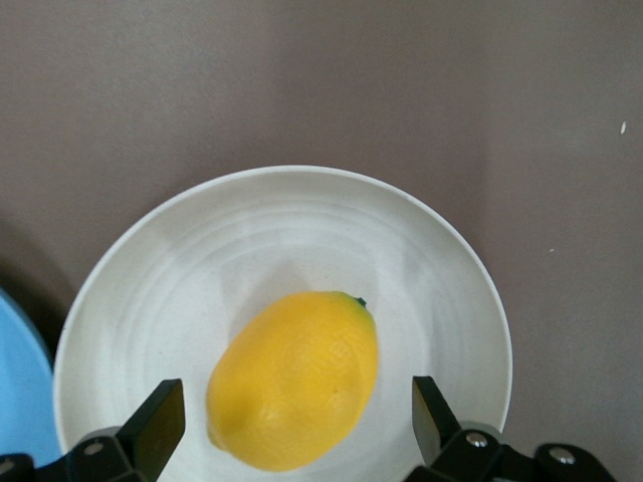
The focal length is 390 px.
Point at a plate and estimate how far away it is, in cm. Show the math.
Position in the image: (253, 236)
Edge pixels: (65, 323), (506, 323)
Apparent size = 506 - 65 = 441 px
Physical size ≈ 20.6 cm
Depth = focal length * physical size / apparent size = 390 * 20.6 / 441 = 18.2 cm
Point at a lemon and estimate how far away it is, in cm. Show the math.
Position in the image: (291, 386)
Edge pixels: (247, 462), (344, 293)
Apparent size = sqrt((344 - 247)^2 + (462 - 293)^2) = 195 px
Physical size ≈ 8.0 cm
Depth = focal length * physical size / apparent size = 390 * 8.0 / 195 = 16.0 cm
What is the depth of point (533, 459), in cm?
10.0
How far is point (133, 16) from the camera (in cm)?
18.0
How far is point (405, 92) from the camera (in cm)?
20.0
